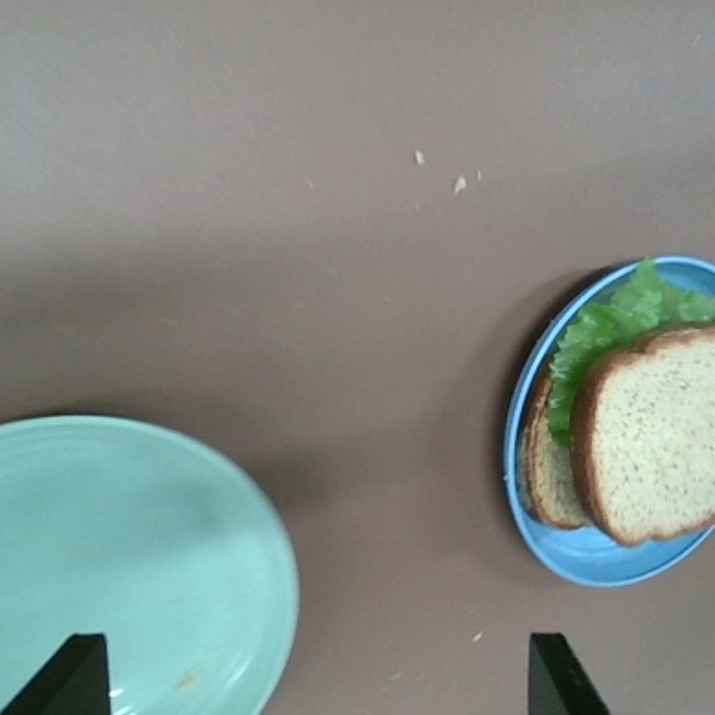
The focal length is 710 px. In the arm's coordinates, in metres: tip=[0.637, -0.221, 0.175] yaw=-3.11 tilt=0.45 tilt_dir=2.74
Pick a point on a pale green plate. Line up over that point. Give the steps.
Pale green plate: at (10, 574)
Where the gripper would land: (194, 440)
Offset right in the image ≈ -0.079 m
Offset up in the image ≈ -0.051 m
Image right, in the arm's axes = (cos(yaw), sin(yaw)) = (cos(-3.11), sin(-3.11)) = (-1.000, -0.032)
Image up, in the arm's axes = (-sin(yaw), cos(yaw)) = (0.032, -1.000)
Move = offset right * image right + offset up * image up = -0.079 * (-1.000, -0.032) + (-0.051) * (0.032, -1.000) = (0.077, 0.054) m
Goal = tip + move = (0.637, -0.221) + (0.077, 0.054) = (0.714, -0.167) m
Distance to move = sqrt(0.077^2 + 0.054^2) = 0.094 m
Lined up before the move (within 0.02 m)? 0.094 >= 0.02, so no
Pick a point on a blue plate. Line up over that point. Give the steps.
Blue plate: at (598, 559)
Where the gripper would land: (194, 440)
Offset right in the image ≈ 0.235 m
Offset up in the image ≈ -0.121 m
Image right, in the arm's axes = (cos(yaw), sin(yaw)) = (cos(-3.11), sin(-3.11)) = (-1.000, -0.032)
Image up, in the arm's axes = (-sin(yaw), cos(yaw)) = (0.032, -1.000)
Move = offset right * image right + offset up * image up = 0.235 * (-1.000, -0.032) + (-0.121) * (0.032, -1.000) = (-0.239, 0.113) m
Goal = tip + move = (0.637, -0.221) + (-0.239, 0.113) = (0.398, -0.108) m
Distance to move = sqrt((-0.239)^2 + 0.113^2) = 0.264 m
Lined up before the move (within 0.02 m)? 0.264 >= 0.02, so no
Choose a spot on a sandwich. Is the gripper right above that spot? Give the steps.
Sandwich: at (686, 423)
Where the gripper would land: (194, 440)
Offset right in the image ≈ 0.248 m
Offset up in the image ≈ -0.023 m (as if seen from straight overhead; perspective puts the point's pixel above the landing spot)
Image right, in the arm's axes = (cos(yaw), sin(yaw)) = (cos(-3.11), sin(-3.11)) = (-1.000, -0.032)
Image up, in the arm's axes = (-sin(yaw), cos(yaw)) = (0.032, -1.000)
Move = offset right * image right + offset up * image up = 0.248 * (-1.000, -0.032) + (-0.023) * (0.032, -1.000) = (-0.249, 0.015) m
Goal = tip + move = (0.637, -0.221) + (-0.249, 0.015) = (0.388, -0.206) m
Distance to move = sqrt((-0.249)^2 + 0.015^2) = 0.249 m
Lined up (within 0.02 m)? 0.249 >= 0.02, so no
